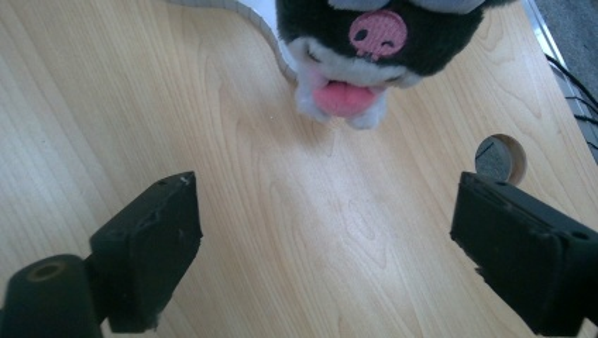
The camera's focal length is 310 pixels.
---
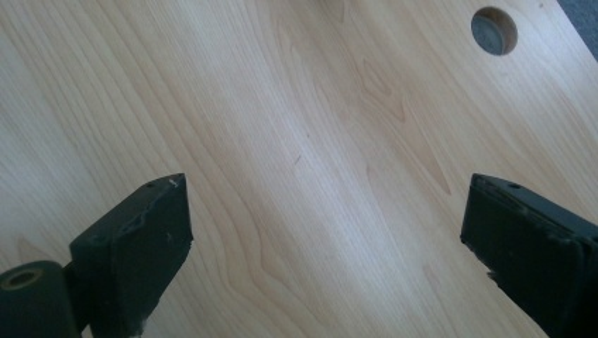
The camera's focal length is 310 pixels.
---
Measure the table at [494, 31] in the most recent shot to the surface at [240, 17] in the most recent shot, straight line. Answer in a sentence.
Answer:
The distance of the table at [494, 31] in the most recent shot from the surface at [240, 17] in the most recent shot is about 9.4 in.
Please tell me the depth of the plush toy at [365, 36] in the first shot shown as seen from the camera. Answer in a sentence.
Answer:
The depth at the plush toy at [365, 36] in the first shot shown is 4.1 in.
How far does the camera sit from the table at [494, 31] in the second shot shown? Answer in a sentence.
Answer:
As far as I can tell, the table at [494, 31] in the second shot shown is 11.4 in from the camera.
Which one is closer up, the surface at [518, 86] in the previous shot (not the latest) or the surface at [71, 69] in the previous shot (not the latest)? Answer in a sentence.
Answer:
In the depth comparison of the surface at [518, 86] in the previous shot (not the latest) and the surface at [71, 69] in the previous shot (not the latest), the closer one is the surface at [71, 69] in the previous shot (not the latest).
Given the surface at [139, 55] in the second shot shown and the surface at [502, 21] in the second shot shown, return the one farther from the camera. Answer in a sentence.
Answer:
Comparing how far the surface at [139, 55] in the second shot shown and the surface at [502, 21] in the second shot shown are from the camera, the farther is the surface at [502, 21] in the second shot shown.
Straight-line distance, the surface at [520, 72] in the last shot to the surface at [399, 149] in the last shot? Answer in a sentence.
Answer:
The estimated distance from the surface at [399, 149] in the last shot to the surface at [520, 72] in the last shot is 5.8 in.
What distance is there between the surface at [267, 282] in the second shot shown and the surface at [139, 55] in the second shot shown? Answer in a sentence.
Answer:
The distance of the surface at [267, 282] in the second shot shown from the surface at [139, 55] in the second shot shown is about 7.6 in.
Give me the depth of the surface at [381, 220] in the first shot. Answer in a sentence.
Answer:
Relative to the camera, the surface at [381, 220] in the first shot sits at a depth of 9.6 in.
